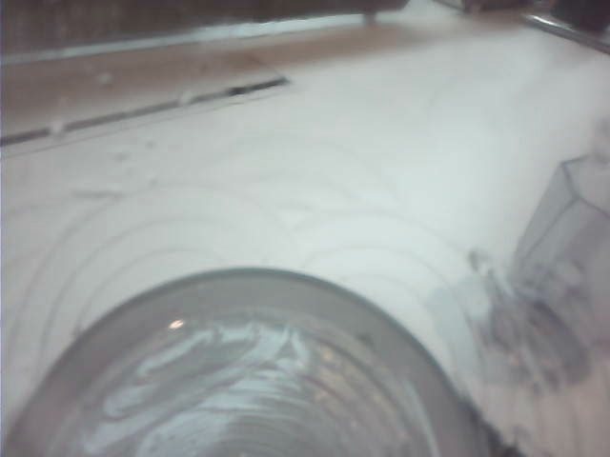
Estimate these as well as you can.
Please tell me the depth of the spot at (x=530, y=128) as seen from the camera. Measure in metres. Depth: 0.515 metres.
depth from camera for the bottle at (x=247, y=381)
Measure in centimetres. Its depth is about 20.2 centimetres.
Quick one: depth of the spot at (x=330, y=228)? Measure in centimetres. 30.5 centimetres or so.
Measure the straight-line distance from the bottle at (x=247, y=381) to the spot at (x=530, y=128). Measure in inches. It comes to 18.3 inches.
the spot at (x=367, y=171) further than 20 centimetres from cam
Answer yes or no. yes
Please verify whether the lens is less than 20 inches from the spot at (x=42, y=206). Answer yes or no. yes
